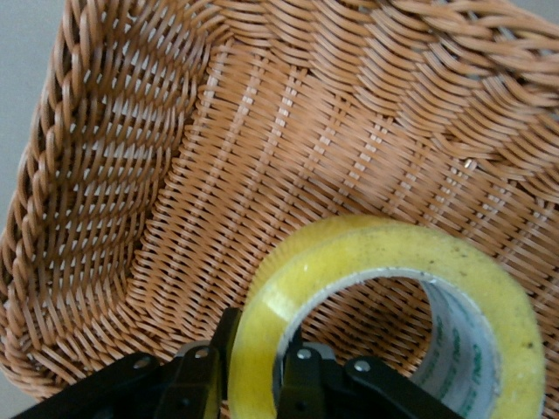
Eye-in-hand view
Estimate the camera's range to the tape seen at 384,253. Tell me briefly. Looks like 11.1cm.
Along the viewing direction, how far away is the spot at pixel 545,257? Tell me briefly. Its depth is about 16.4cm.
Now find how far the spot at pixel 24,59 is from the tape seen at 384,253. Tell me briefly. It's about 22.2cm.
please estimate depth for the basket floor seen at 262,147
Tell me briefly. Looks like 18.0cm.
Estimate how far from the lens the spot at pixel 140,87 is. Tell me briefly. That's 15.2cm.
